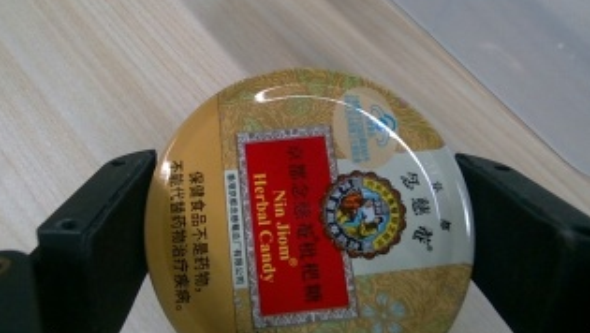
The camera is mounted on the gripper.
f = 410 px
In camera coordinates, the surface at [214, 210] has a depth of 78 mm.
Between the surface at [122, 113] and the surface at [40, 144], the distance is 30 mm.
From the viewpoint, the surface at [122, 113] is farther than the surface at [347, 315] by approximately 61 mm.
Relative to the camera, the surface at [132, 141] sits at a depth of 137 mm.
